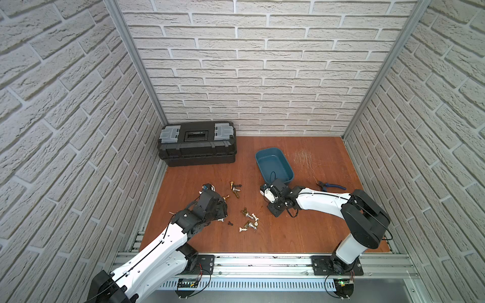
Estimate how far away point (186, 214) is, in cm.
57.5
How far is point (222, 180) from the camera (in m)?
1.014
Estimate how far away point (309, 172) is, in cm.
105.2
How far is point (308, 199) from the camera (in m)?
0.602
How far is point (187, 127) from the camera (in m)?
1.022
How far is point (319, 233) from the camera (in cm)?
84.0
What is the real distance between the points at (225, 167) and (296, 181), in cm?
41.3
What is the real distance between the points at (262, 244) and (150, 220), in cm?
54.8
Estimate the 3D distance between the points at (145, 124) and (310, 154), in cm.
95.5
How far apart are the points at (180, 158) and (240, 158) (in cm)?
33.7
